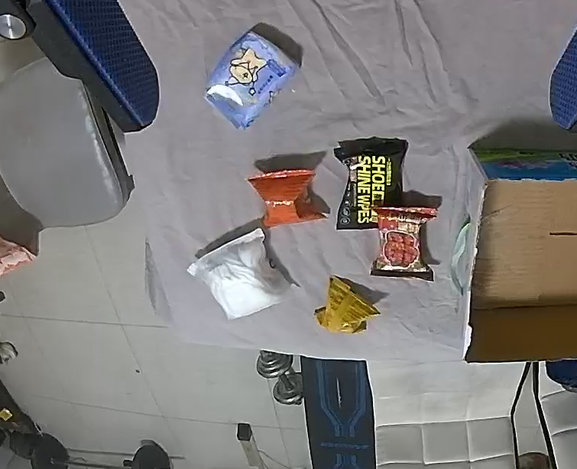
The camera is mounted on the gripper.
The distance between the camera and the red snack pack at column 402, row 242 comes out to 59.8 cm.
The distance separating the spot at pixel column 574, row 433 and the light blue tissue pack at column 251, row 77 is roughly 104.7 cm.
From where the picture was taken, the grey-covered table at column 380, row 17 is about 47.6 cm away.
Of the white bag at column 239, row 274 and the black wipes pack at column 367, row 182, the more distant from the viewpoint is the white bag.
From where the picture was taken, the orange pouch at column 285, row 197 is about 58.0 cm away.
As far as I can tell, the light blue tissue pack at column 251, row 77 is 53.1 cm from the camera.
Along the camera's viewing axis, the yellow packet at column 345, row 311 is 65.4 cm out.
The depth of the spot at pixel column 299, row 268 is 65.8 cm.
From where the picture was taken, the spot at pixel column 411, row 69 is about 49.7 cm away.
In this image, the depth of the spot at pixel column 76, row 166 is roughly 99.6 cm.
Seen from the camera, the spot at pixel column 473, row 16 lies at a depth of 45.2 cm.
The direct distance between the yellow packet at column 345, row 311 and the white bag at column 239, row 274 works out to 15.9 cm.
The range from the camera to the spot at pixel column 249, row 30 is 51.0 cm.
